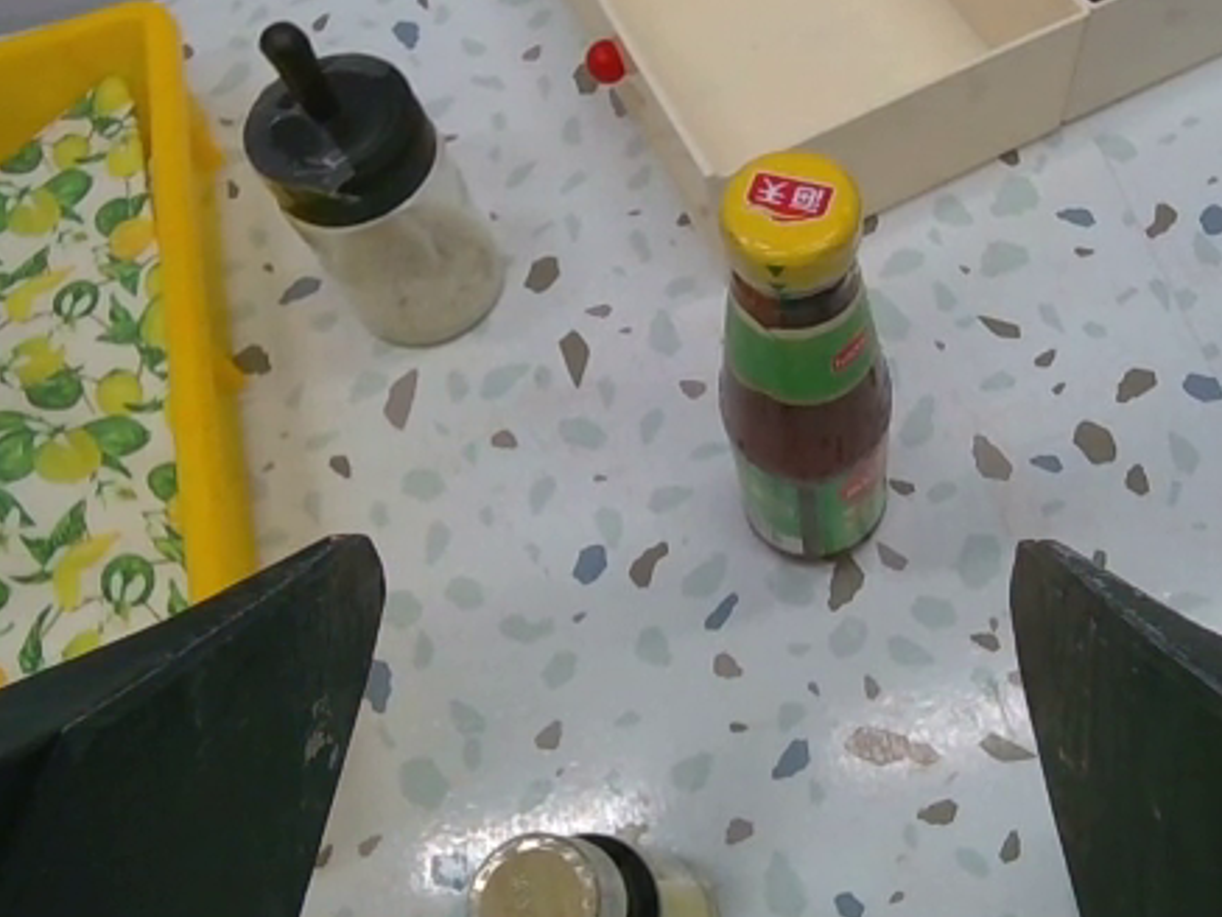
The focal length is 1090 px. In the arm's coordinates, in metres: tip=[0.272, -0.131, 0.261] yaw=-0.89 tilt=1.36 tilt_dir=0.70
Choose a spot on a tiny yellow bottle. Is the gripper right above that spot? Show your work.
Tiny yellow bottle: at (583, 912)
Where the gripper would land: (797, 823)
Error right in the picture ~ -0.036 m
Error up in the picture ~ -0.036 m
Picture right, in the arm's axes = (cos(yaw), sin(yaw)) = (cos(-0.89), sin(-0.89)) = (0.629, -0.777)
Picture up, in the arm's axes = (-sin(yaw), cos(yaw)) = (0.777, 0.629)
Move = error right * picture right + error up * picture up = -0.036 * (0.629, -0.777) + (-0.036) * (0.777, 0.629) = (-0.051, 0.005) m
New position = tip + move = (0.272, -0.131) + (-0.051, 0.005) = (0.221, -0.126) m
Length of the move = sqrt((-0.051)**2 + 0.005**2) = 0.051 m
Lined up (within 0.02 m)? 0.051 >= 0.02, so no
